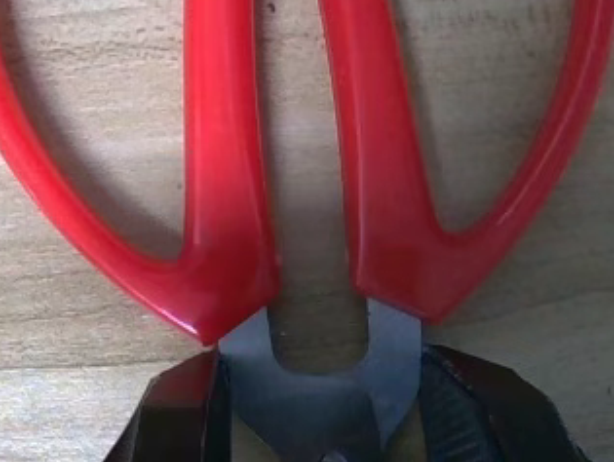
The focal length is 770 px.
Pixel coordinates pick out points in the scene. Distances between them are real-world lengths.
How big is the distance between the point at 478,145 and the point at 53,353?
65 mm

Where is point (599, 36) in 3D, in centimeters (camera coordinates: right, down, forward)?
(3.8, -2.6, 10.7)

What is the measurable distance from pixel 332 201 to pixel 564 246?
0.107 ft

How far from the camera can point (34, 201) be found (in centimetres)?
10.0

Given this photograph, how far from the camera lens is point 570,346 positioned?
103 millimetres

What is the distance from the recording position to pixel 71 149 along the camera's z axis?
0.349 feet

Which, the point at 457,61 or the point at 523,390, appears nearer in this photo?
the point at 523,390

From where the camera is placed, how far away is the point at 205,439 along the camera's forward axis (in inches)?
3.22

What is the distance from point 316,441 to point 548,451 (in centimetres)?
3.5

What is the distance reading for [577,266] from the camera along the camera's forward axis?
4.20 inches

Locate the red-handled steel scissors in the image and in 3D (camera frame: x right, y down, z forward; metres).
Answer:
(227, 131), at (-0.011, -0.013, 0.105)

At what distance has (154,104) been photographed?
0.11 m

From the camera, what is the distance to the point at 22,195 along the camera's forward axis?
0.11 metres

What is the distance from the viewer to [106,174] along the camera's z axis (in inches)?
4.16

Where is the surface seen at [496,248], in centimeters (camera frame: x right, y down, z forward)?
(2.6, 0.3, 11.0)
